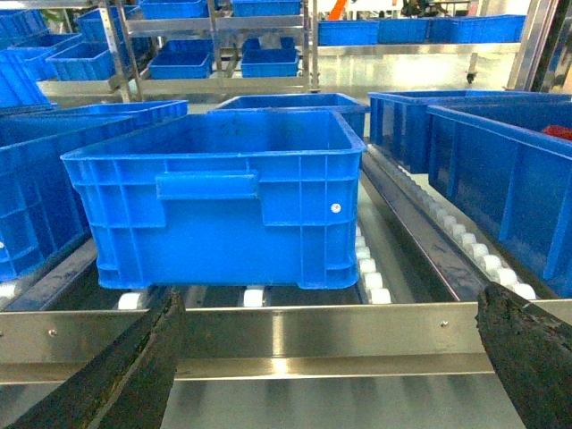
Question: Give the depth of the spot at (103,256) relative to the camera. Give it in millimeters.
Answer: 419

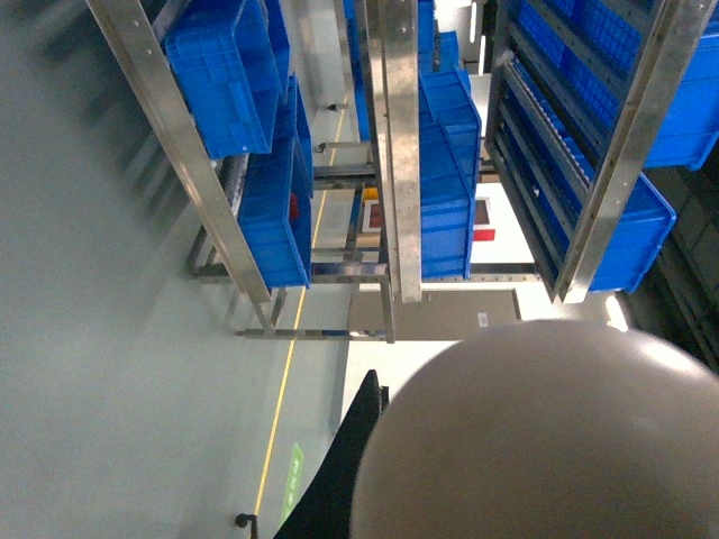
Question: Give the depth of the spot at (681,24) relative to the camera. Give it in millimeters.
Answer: 828

